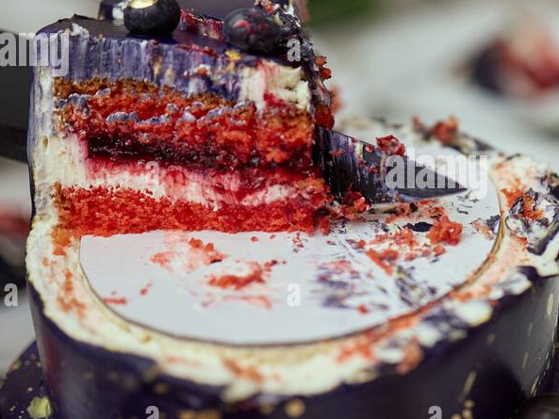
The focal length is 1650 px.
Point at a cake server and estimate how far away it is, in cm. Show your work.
Pixel: (375, 171)
Edge pixels: (313, 152), (465, 191)
Size in the image = √((465 − 313)² + (191 − 152)²) = 157 px
Actual size ≈ 6.1 cm
Depth = focal length × actual size ÷ size in the image = 1650 × 6.1 ÷ 157 = 64.1 cm
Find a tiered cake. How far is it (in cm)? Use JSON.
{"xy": [281, 325], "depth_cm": 58.0}
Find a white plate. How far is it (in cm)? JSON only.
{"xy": [468, 31], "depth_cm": 122.0}
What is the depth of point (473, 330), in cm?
58.5
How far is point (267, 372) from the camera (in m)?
0.57
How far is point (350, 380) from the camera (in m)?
0.57
